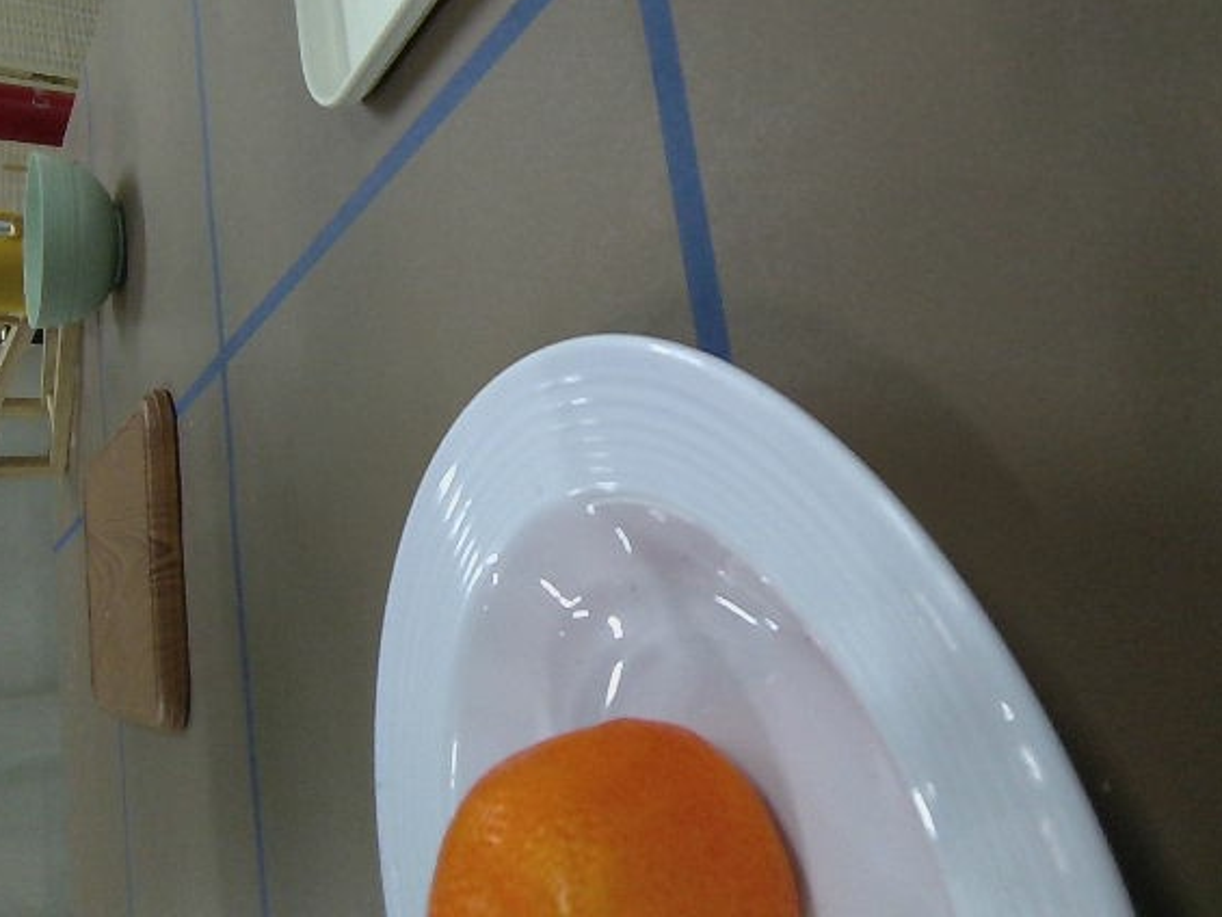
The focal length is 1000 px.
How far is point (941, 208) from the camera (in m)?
0.169
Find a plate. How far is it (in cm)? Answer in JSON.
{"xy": [636, 420], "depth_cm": 18.0}
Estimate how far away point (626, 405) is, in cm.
18.1
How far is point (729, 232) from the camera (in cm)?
21.2
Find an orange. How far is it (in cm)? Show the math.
Location: (615, 831)
Edges: (455, 818), (775, 818)
Size in the image = 775 - 455 = 320 px
Physical size ≈ 5.9 cm
Depth = focal length · physical size / size in the image = 1000 · 5.9 / 320 = 18.4 cm
